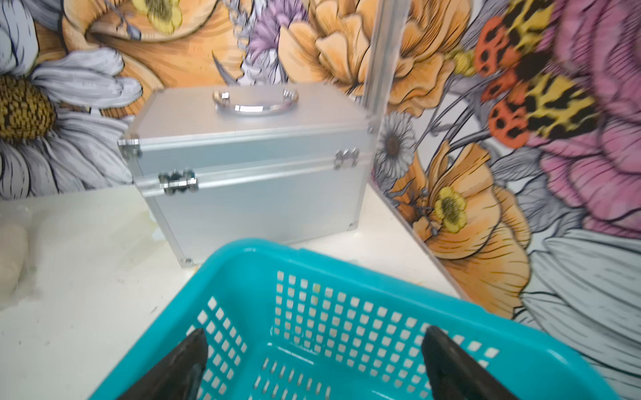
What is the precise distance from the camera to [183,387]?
78mm

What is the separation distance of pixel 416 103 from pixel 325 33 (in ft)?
0.62

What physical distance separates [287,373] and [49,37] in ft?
1.57

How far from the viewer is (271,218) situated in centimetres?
29.6

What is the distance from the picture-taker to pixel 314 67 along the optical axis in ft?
1.33

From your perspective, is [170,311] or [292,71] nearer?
[170,311]

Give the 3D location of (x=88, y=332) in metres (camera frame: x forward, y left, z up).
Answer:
(0.233, 0.235, -0.120)

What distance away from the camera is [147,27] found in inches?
12.20

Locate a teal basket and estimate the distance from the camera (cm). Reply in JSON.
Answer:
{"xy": [349, 277], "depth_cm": 17.9}

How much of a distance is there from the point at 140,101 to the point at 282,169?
0.943 feet

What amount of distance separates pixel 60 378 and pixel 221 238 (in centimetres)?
17.9

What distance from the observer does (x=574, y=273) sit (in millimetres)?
214

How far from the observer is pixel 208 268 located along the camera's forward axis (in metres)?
0.18

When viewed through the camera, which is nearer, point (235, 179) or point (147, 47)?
point (235, 179)

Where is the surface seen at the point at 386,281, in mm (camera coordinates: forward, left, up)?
(176, -56, -54)

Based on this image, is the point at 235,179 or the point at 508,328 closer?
the point at 508,328

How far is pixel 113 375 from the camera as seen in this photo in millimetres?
122

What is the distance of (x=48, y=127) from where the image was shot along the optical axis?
0.34m
